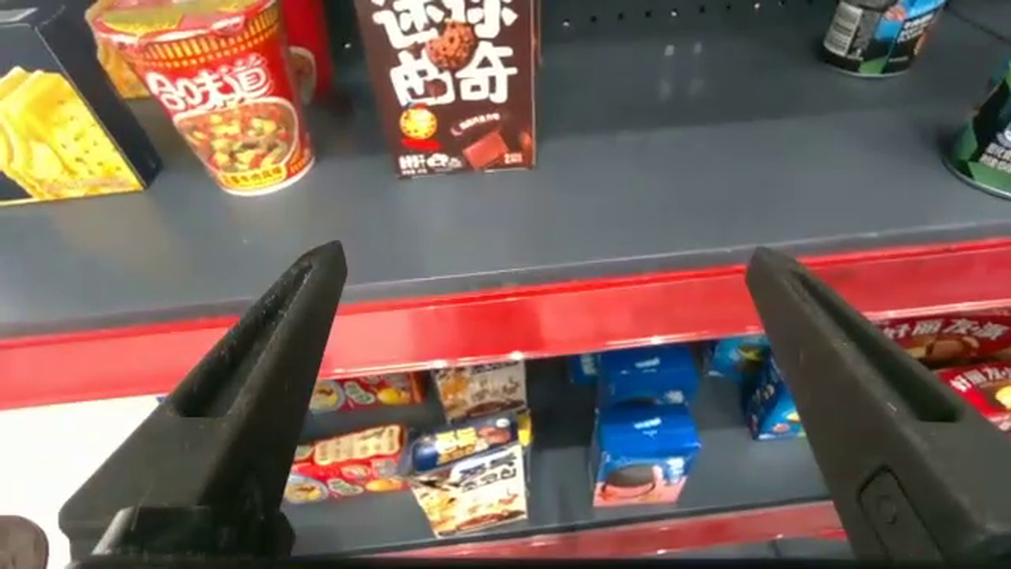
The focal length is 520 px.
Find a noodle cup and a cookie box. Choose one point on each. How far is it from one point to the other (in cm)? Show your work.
Noodle cup: pixel (207, 79), depth ≈ 27.4 cm
Cookie box: pixel (451, 79), depth ≈ 28.8 cm
Difference in the image plane ≈ 12.7 cm
Depth difference = 28.8 − 27.4 = 1.4 cm
Total distance = √(difference in the image plane² + depth difference²) = √(12.7² + 1.4²) = 12.8 cm
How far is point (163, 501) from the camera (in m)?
0.065
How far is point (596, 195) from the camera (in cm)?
31.3
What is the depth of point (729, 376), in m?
0.699
